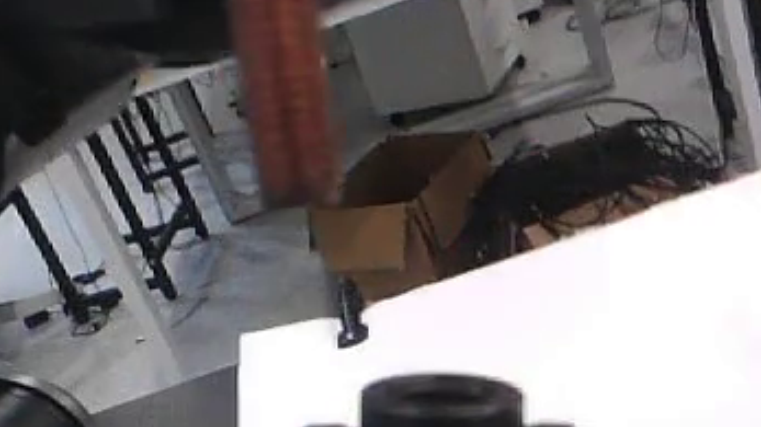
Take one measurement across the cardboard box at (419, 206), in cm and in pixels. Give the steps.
Actual size ≈ 36.3 cm
Edges: (314, 244), (482, 184)
Apparent size = √((482 − 314)² + (244 − 184)²) = 178 px
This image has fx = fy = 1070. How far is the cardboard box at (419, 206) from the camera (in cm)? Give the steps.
Depth = focal length × actual size ÷ apparent size = 1070 × 36.3 ÷ 178 = 218.2 cm
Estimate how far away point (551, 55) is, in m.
3.193
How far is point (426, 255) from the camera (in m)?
2.065
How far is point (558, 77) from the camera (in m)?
3.017
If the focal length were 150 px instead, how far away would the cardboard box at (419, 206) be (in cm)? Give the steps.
Depth = focal length × actual size ÷ apparent size = 150 × 36.3 ÷ 178 = 30.6 cm
